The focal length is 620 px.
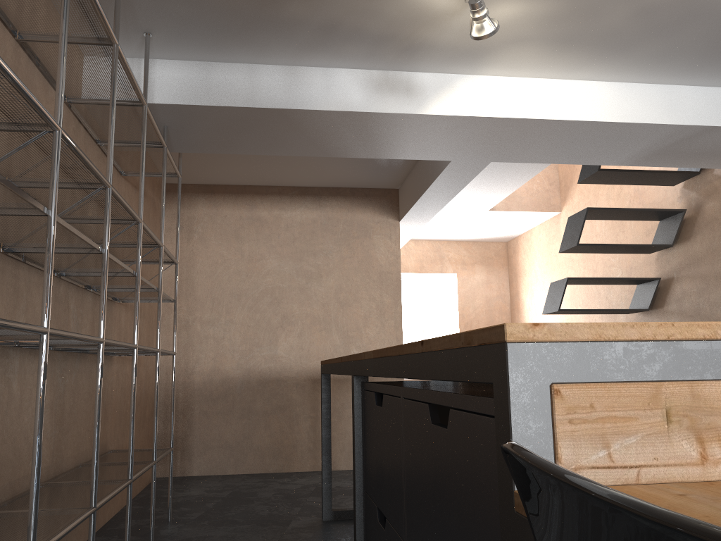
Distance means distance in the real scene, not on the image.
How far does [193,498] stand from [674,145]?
3.99 metres

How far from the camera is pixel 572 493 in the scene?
305 mm

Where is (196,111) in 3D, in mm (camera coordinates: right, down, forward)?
(-874, -841, 3333)

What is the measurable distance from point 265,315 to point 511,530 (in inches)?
195

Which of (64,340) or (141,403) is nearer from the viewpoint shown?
(64,340)

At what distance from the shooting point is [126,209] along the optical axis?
261cm

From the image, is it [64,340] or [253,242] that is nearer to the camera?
[64,340]

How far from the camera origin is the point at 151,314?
504 cm

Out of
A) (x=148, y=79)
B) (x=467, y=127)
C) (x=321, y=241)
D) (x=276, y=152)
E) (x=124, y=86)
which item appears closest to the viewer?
(x=124, y=86)

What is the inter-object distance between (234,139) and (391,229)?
2420mm

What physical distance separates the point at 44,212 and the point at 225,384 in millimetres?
3931

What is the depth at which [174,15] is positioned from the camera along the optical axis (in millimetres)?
2867

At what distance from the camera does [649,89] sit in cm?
364

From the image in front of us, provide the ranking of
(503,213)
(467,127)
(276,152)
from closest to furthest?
(467,127)
(276,152)
(503,213)

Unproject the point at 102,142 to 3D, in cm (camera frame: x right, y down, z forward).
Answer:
(-143, -70, 346)

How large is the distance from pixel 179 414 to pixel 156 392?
7.29ft

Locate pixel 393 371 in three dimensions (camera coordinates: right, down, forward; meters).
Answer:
(0.08, 0.25, 1.53)

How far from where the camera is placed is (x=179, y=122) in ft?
11.4

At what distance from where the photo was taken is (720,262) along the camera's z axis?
14.8 feet

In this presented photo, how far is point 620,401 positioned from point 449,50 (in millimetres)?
2750

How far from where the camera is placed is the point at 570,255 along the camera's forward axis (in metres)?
6.77

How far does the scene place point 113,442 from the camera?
384cm

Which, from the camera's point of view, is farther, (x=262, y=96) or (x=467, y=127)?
(x=467, y=127)
